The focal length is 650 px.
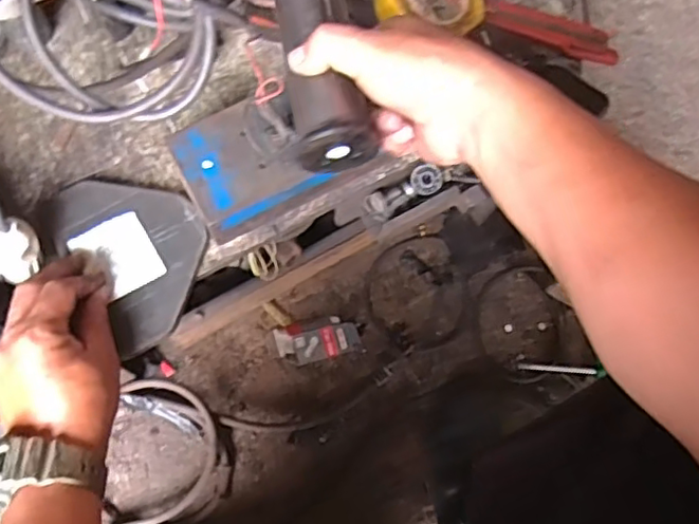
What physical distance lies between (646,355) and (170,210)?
1.130ft

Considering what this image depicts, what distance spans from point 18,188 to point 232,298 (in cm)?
26.0

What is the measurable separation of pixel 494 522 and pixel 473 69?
390 mm

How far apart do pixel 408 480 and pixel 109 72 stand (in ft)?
1.762

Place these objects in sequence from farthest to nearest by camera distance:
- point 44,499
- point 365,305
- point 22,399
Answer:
point 365,305, point 22,399, point 44,499

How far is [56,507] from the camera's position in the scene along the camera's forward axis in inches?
14.20

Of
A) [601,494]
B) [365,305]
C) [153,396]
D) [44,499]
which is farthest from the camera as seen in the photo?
[365,305]

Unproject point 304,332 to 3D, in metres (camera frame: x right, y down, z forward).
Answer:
(-0.056, 0.087, 0.796)

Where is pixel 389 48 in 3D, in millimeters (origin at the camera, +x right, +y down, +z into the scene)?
(23, -123, 382)

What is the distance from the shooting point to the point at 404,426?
0.766m

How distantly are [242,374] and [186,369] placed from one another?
0.223ft

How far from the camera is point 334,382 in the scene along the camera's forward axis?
779mm

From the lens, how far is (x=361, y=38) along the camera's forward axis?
15.10 inches

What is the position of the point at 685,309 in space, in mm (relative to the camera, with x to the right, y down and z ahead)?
(148, 21, 297)

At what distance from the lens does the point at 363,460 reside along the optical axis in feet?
2.477

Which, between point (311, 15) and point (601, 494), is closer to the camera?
point (311, 15)

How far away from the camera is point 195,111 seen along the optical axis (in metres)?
0.544

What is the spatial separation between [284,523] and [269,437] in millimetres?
97

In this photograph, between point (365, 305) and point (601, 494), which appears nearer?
point (601, 494)

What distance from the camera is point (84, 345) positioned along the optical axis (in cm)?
42.3

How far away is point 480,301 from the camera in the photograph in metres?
0.829

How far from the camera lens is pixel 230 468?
73.5 centimetres

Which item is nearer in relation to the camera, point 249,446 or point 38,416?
point 38,416
